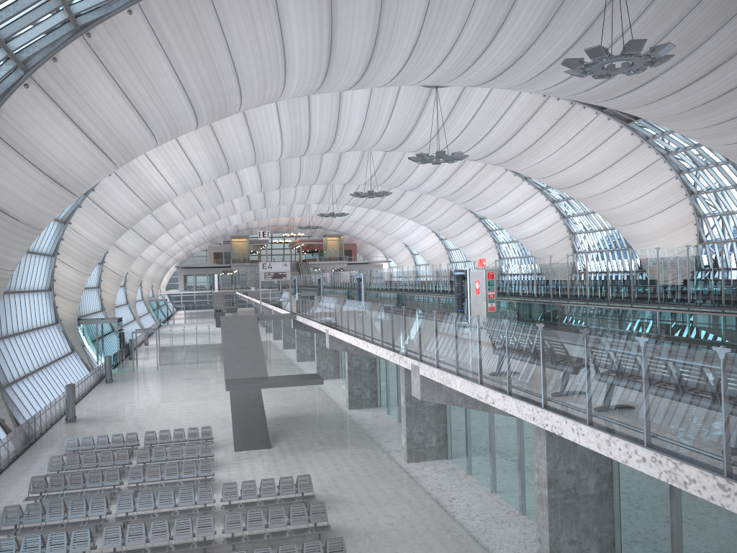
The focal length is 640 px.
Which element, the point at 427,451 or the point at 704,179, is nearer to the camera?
the point at 427,451

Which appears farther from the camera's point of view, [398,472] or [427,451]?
[427,451]

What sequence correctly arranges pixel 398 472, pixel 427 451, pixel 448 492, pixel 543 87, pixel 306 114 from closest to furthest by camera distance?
pixel 448 492
pixel 398 472
pixel 427 451
pixel 543 87
pixel 306 114

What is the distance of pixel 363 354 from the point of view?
74.7 ft

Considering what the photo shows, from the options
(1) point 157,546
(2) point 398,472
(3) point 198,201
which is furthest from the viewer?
(3) point 198,201

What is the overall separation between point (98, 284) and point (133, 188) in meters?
21.5

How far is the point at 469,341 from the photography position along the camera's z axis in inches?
401

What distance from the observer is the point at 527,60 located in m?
31.1

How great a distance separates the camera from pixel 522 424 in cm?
1779

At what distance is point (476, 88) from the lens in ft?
142

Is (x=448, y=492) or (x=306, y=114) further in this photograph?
(x=306, y=114)

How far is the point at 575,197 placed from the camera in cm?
5666

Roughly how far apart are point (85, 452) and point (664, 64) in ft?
103

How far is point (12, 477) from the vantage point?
22.5 metres

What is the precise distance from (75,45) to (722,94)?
101 ft

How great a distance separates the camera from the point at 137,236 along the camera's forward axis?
6050 cm

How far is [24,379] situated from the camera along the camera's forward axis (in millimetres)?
32310

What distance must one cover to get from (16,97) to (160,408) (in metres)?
18.0

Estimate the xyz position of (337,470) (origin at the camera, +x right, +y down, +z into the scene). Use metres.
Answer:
(-1.06, 6.74, 22.18)

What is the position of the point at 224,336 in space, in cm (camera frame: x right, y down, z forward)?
(-635, 265, 2811)

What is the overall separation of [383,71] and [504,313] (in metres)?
15.9

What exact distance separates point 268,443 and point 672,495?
1697 centimetres

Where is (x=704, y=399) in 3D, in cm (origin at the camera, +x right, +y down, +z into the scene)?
(282, 104, 536)
